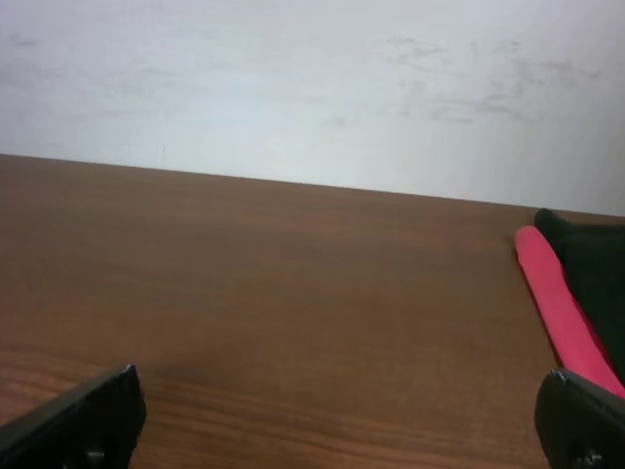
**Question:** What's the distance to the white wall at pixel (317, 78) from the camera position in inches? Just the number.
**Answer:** 22.3

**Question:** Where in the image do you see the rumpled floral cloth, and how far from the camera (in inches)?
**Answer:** rumpled floral cloth not visible

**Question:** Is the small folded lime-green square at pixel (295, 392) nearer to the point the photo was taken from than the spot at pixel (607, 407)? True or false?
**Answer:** not found

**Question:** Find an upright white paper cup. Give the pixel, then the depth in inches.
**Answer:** upright white paper cup not visible

